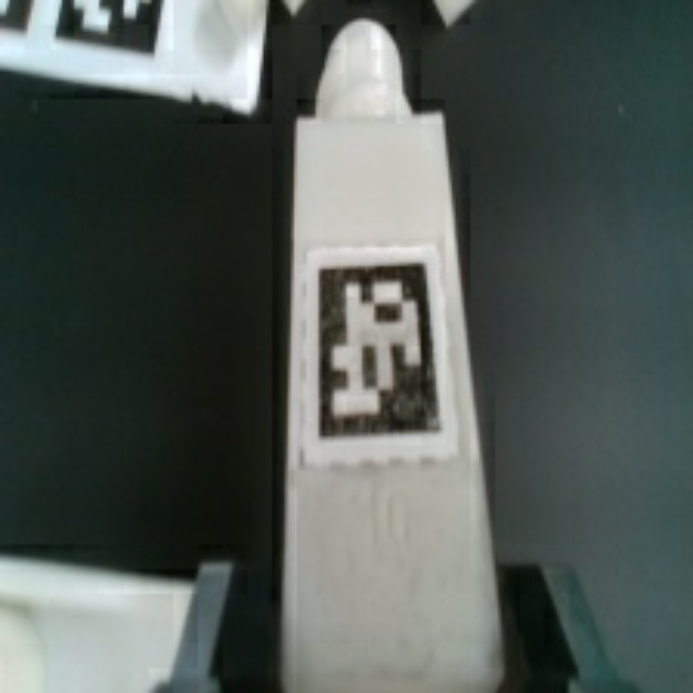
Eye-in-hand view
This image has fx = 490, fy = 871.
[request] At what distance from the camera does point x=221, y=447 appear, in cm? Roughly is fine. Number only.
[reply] 20
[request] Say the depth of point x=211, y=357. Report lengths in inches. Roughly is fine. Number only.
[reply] 8
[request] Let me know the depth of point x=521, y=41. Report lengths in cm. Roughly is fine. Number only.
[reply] 24
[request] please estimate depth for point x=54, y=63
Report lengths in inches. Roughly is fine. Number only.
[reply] 9
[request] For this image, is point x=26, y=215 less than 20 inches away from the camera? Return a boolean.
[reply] true
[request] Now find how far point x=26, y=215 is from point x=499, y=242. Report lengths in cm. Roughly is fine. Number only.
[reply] 21
